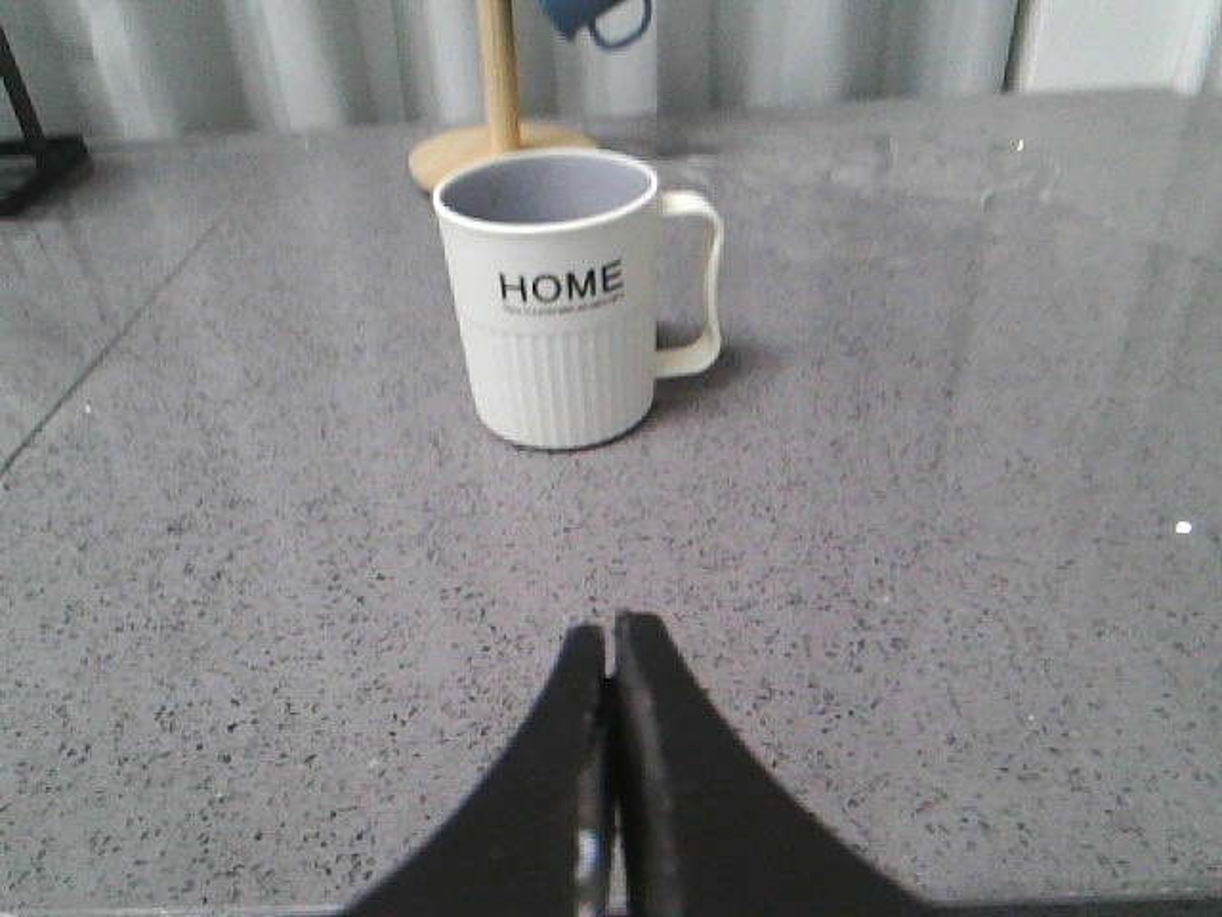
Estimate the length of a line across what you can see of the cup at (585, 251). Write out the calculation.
Physical size ~ 11.5 cm
Opposite edges: (565, 149), (621, 432)
Size in pixels = sqrt((621 - 565)**2 + (432 - 149)**2) = 288 px
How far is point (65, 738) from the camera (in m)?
0.271
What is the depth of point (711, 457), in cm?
36.5
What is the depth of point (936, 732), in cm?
25.9
